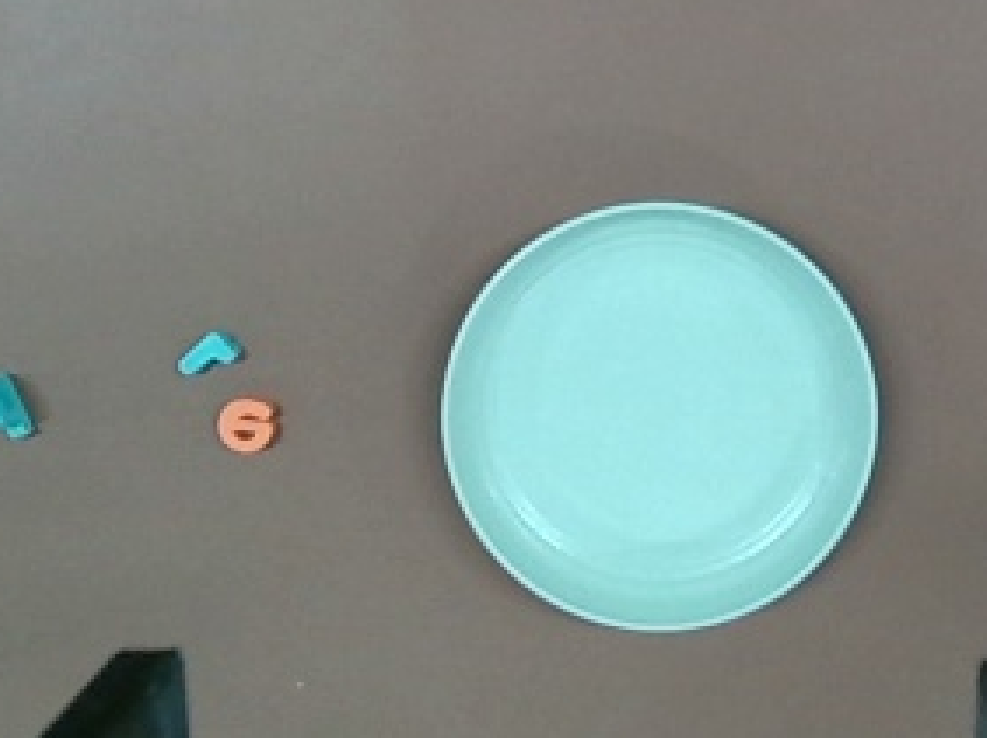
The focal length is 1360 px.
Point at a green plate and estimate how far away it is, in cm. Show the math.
Location: (656, 386)
Opposite edges: (442, 416), (876, 416)
Size in pixels = 876 - 442 = 434 px
Real size ≈ 19.9 cm
Depth = focal length · real size / size in pixels = 1360 · 19.9 / 434 = 62.4 cm
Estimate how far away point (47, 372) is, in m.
0.639
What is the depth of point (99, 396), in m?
0.640
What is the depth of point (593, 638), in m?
0.648
